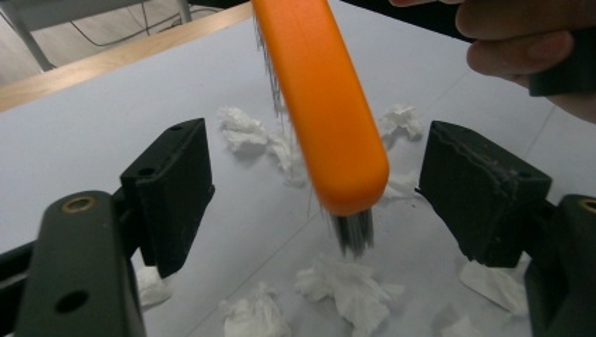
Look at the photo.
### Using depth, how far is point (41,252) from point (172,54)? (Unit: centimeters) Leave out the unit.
37.4

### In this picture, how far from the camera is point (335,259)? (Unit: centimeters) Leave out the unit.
19.5

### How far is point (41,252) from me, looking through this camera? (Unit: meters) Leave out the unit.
0.057

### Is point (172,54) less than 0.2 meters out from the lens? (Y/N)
N.

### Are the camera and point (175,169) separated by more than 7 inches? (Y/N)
N.

